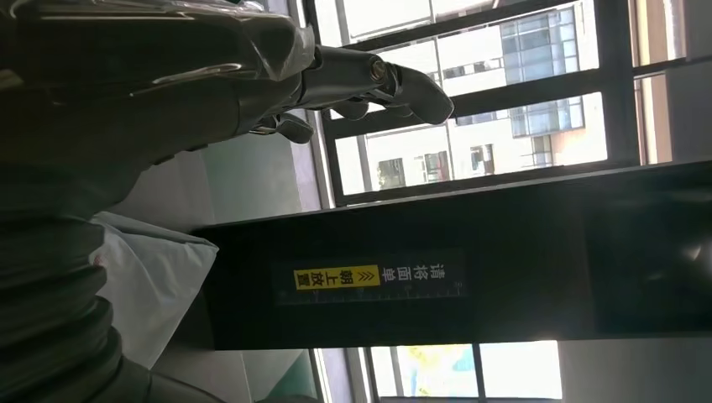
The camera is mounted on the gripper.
[INFO] depth reading for pixel [450, 201]: 31.0 cm
